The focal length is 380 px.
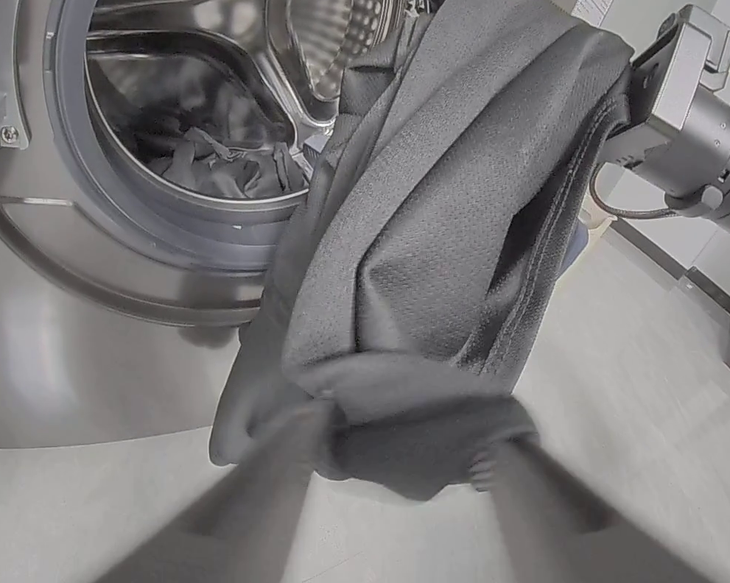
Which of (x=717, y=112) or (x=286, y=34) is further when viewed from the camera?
(x=286, y=34)

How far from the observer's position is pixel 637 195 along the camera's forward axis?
2.010 m

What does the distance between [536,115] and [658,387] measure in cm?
127.0

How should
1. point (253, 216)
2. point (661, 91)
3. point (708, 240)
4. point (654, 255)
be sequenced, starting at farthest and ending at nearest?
point (654, 255)
point (708, 240)
point (253, 216)
point (661, 91)

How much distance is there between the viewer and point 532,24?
4.65 inches

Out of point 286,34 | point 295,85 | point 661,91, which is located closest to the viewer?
point 661,91

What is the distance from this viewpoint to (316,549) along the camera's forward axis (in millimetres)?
444

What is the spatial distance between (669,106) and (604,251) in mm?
2053

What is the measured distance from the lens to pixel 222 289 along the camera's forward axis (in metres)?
0.346

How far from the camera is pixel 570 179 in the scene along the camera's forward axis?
0.110 m

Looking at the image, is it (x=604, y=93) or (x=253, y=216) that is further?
(x=253, y=216)

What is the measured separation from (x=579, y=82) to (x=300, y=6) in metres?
0.460

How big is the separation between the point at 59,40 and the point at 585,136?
0.253 m

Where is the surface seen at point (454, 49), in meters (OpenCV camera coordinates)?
(0.032, -0.088, 0.119)

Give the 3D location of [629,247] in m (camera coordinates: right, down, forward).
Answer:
(1.665, -0.211, 2.092)

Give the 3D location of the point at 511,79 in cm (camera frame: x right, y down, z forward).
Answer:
(5.1, -7.2, 11.3)

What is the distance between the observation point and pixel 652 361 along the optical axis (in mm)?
1093

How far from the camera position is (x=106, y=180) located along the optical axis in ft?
0.700

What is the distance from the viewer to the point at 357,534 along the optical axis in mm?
472

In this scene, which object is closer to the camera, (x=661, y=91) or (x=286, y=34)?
(x=661, y=91)

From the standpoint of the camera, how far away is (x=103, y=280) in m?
0.274

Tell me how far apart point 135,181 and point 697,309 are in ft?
8.233

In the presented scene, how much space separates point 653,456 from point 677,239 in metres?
1.835
